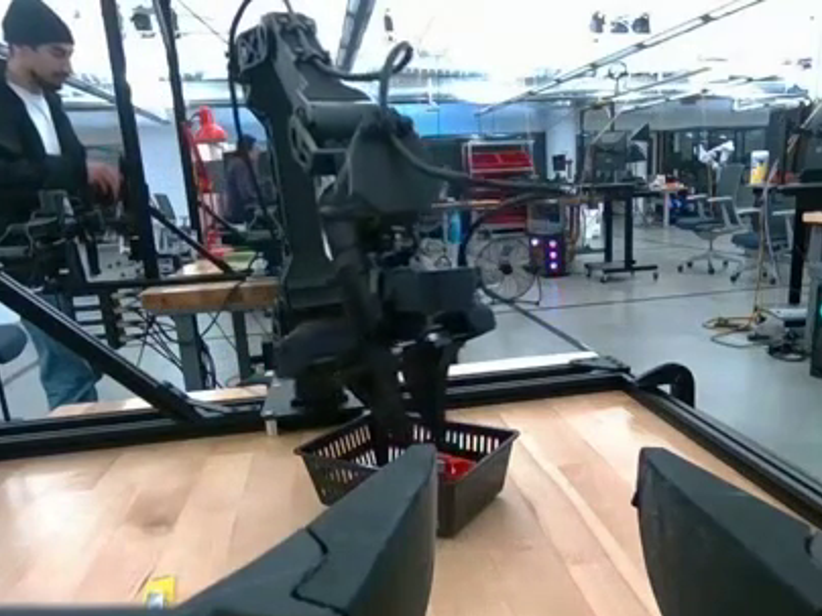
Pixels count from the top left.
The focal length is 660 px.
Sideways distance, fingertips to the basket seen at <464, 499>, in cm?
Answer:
left by 2.5 centimetres
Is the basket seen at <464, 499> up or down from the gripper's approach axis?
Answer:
down
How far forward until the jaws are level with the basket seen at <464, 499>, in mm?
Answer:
about 340 millimetres
